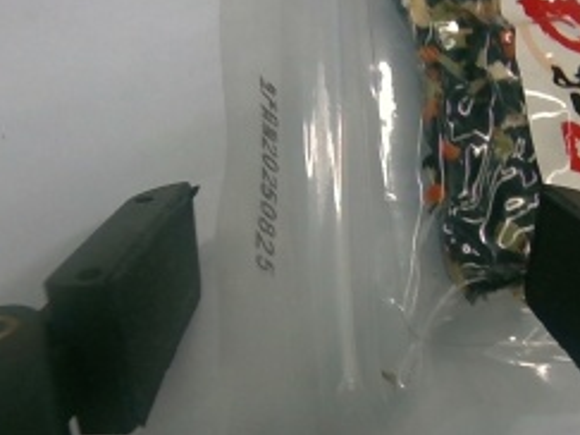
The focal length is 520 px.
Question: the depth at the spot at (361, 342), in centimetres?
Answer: 10 centimetres, roughly.

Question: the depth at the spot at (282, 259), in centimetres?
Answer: 11 centimetres, roughly.

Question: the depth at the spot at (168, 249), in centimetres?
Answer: 8 centimetres, roughly.

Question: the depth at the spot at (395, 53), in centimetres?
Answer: 14 centimetres, roughly.

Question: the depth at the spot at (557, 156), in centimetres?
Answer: 11 centimetres, roughly.

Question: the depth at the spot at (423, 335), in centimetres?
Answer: 11 centimetres, roughly.

